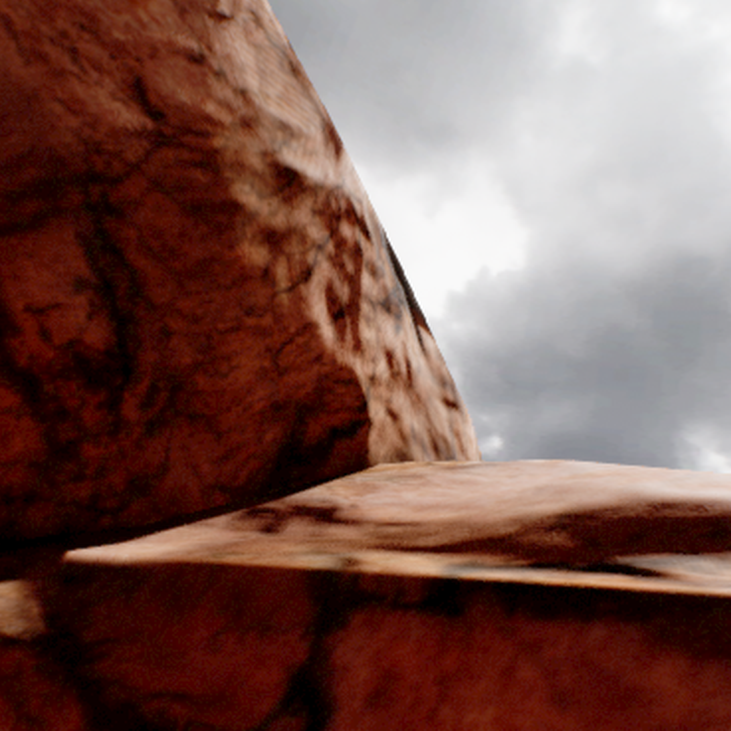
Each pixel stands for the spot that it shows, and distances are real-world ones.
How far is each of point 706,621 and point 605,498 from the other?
88.1 inches

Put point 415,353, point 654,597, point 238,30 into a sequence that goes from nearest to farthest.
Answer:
point 654,597 → point 238,30 → point 415,353

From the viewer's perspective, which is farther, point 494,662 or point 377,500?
point 377,500

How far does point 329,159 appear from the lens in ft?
26.2

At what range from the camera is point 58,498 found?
18.4ft

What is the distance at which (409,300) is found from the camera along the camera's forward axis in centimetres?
952

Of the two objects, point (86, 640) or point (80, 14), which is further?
point (80, 14)

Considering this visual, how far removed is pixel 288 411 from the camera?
6.97 m

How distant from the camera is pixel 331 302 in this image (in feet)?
25.1

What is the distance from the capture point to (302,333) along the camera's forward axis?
7.22 meters

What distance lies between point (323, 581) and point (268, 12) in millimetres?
7070

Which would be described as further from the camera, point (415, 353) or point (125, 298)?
point (415, 353)

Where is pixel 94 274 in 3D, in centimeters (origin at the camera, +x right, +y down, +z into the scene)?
(-237, -77, 555)

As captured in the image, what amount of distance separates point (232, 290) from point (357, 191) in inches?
110

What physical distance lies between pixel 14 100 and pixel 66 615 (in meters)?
4.13

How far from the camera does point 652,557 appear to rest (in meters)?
3.56

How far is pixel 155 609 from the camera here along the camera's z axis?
163 inches

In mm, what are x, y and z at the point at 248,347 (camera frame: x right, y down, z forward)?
(-1251, -167, 6747)

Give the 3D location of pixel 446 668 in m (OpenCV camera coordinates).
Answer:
(0.40, 1.53, 3.08)

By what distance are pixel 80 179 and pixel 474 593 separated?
454cm

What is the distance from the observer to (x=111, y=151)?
18.3 ft

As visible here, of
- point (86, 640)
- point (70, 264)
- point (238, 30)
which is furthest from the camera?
point (238, 30)

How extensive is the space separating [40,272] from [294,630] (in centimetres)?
369
